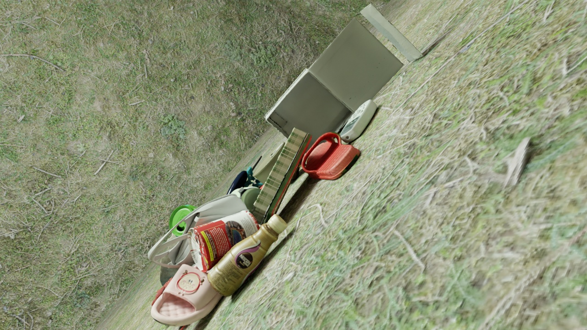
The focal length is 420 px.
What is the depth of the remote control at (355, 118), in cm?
89.7
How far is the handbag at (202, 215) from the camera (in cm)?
89.7
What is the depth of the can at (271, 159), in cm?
116.4
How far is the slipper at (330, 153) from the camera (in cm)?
86.5
